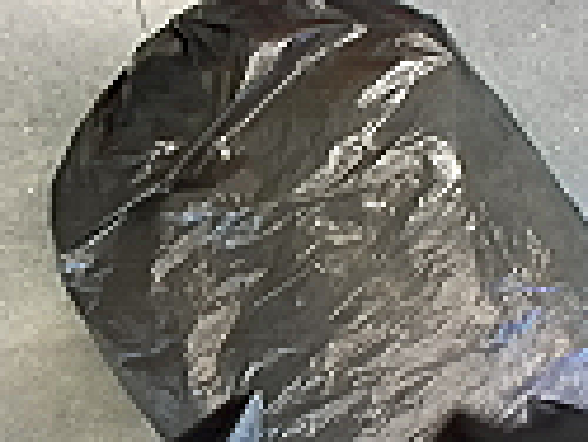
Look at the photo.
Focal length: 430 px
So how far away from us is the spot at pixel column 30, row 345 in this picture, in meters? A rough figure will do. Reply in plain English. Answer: 0.33 meters, roughly.
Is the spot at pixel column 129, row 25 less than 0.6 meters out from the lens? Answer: Yes.
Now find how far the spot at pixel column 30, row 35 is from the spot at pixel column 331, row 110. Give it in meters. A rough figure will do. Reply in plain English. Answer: It comes to 0.24 meters.
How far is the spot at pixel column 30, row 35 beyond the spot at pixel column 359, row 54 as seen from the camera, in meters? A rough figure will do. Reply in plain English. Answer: Just about 0.11 meters.
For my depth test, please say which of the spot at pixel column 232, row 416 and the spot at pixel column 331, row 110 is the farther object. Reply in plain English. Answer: the spot at pixel column 331, row 110
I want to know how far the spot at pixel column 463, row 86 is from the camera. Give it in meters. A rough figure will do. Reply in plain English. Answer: Estimated at 0.19 meters.
